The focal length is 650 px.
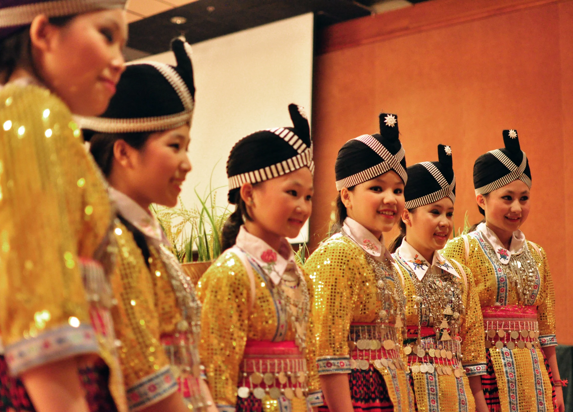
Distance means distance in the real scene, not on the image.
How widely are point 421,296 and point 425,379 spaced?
34 cm

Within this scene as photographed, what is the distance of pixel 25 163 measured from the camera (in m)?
0.88

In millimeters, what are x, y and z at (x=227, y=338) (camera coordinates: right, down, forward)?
(-163, 365, 1797)

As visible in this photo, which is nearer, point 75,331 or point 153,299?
point 75,331

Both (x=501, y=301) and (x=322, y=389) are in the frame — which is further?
(x=501, y=301)

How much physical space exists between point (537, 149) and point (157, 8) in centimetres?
426

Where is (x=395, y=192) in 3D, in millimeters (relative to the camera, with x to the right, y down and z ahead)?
(429, -55, 2584)

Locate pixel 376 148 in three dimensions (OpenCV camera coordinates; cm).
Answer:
(35, -23, 257)

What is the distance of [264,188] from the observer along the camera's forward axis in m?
2.04

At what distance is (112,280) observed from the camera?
1.25 m

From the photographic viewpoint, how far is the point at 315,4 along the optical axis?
6.87 m

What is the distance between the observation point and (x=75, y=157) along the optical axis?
0.97 m

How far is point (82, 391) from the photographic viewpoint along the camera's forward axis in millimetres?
914

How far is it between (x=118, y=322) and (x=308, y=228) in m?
5.63

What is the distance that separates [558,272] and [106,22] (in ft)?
17.2

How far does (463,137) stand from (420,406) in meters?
4.04

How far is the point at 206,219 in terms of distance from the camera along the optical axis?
126 inches

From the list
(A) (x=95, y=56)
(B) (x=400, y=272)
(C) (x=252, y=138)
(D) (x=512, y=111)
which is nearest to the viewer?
(A) (x=95, y=56)

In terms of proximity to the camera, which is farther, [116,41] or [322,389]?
[322,389]

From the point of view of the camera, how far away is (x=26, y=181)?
2.87 ft

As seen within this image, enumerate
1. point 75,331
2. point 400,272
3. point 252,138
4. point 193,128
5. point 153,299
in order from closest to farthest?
point 75,331 → point 153,299 → point 252,138 → point 400,272 → point 193,128

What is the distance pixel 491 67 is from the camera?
19.9ft

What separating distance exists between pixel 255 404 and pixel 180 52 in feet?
3.19
